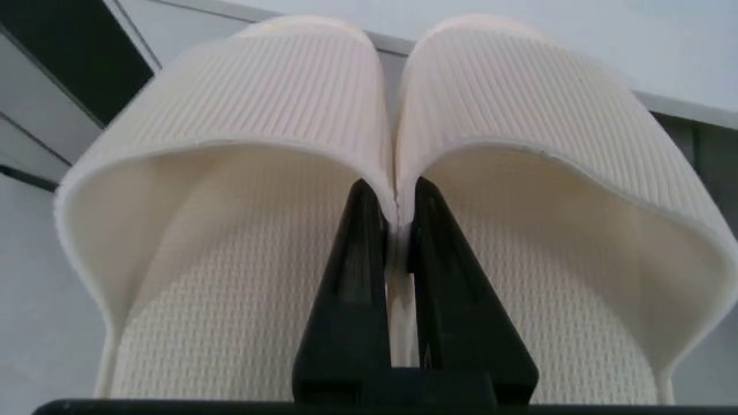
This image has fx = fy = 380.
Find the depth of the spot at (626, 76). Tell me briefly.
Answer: Relative to the camera, the spot at (626, 76) sits at a depth of 25.0 centimetres.
